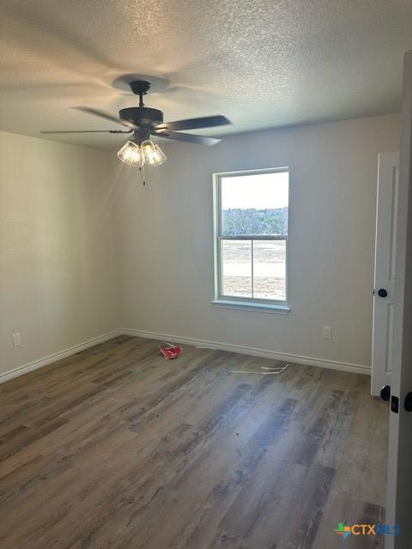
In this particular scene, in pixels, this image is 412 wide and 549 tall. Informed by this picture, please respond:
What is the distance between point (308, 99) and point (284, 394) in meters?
2.44

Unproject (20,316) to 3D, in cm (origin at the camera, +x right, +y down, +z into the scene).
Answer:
(-194, 44, 385)

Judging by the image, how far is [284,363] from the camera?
399 centimetres

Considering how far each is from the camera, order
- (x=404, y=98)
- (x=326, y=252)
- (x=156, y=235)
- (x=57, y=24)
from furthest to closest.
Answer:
(x=156, y=235), (x=326, y=252), (x=57, y=24), (x=404, y=98)

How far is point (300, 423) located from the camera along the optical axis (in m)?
2.81

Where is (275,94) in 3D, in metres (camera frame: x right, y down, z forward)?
(0.50, -1.30, 2.67)

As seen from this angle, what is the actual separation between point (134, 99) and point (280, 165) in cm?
171

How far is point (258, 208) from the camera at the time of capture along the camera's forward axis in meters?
4.08

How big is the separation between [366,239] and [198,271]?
1.89 m

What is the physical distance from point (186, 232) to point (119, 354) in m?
1.66

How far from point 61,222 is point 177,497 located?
3.21m

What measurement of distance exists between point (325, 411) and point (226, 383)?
0.95 meters

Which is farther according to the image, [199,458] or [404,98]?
[199,458]

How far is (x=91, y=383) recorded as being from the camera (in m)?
3.59

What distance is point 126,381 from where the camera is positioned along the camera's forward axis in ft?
12.0

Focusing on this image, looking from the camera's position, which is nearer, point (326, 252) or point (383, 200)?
point (383, 200)

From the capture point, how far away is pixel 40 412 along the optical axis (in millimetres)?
3061

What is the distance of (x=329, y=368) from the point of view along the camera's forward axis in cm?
382

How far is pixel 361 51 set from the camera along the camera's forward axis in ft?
6.63

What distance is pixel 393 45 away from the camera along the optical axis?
1.95 meters

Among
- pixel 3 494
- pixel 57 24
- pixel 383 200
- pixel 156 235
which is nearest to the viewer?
pixel 57 24

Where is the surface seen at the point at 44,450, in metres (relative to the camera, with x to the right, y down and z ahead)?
(-1.11, 1.21, 2.54)

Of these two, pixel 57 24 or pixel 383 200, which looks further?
pixel 383 200
